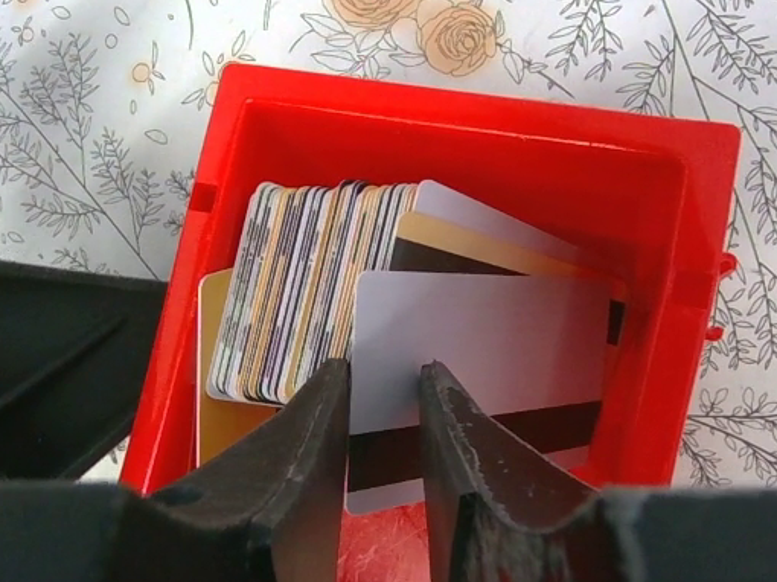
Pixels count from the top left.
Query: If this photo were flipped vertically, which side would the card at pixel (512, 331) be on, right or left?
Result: right
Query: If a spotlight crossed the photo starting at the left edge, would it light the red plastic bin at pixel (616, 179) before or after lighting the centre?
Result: after
